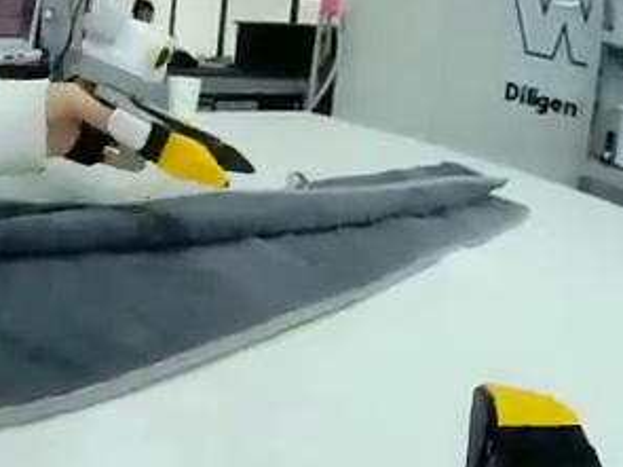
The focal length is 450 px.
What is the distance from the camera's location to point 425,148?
96.8cm

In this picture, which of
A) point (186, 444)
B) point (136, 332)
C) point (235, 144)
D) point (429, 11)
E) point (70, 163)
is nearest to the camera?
point (186, 444)

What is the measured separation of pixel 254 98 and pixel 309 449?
8.753 feet

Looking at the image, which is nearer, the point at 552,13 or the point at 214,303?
the point at 214,303

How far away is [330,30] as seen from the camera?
8.816 feet

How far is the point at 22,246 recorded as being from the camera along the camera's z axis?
257 mm

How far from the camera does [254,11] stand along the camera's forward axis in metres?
4.031

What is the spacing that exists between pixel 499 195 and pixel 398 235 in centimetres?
34.0

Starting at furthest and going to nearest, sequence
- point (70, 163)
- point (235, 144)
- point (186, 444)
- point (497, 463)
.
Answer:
point (235, 144) > point (70, 163) > point (186, 444) > point (497, 463)

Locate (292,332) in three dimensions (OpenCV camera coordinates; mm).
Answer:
(-10, 59, 262)

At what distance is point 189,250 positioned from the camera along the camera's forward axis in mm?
321

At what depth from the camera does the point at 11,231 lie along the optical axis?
0.844ft

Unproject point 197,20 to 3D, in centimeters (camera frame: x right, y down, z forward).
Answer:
(-123.1, -244.1, 456.5)

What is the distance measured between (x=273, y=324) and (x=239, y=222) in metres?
0.121

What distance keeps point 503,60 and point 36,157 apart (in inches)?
103.00

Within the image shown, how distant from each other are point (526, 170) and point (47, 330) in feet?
8.685

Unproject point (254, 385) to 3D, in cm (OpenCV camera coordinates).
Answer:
(-2.5, 7.5, 21.1)

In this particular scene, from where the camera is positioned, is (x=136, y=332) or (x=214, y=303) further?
(x=214, y=303)

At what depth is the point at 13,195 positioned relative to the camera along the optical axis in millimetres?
365

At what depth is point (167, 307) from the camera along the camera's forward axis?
9.74 inches

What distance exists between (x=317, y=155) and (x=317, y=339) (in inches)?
19.65

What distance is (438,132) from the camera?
8.787 ft

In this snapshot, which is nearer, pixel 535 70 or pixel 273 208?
pixel 273 208
